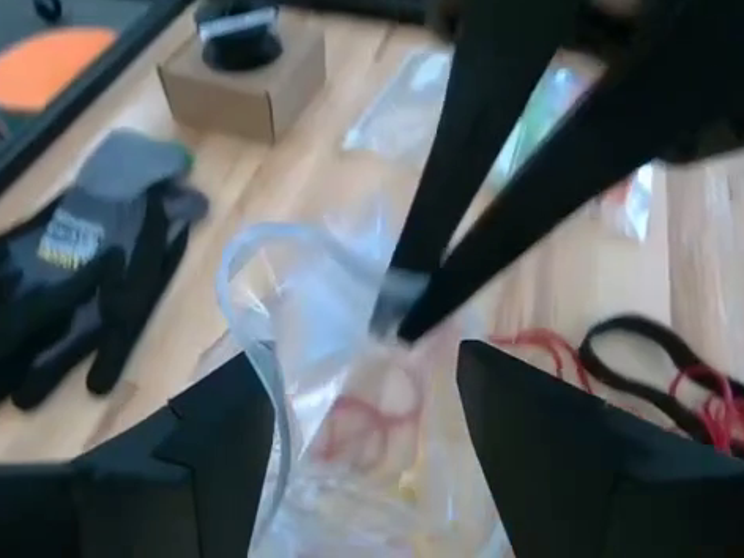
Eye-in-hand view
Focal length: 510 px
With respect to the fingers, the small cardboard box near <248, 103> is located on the left.
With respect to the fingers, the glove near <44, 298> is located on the left.
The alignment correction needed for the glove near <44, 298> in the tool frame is 18.9 cm to the left and 6.6 cm down.
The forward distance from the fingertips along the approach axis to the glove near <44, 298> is 20.1 cm.
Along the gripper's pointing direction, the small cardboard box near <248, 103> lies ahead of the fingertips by 33.3 cm.
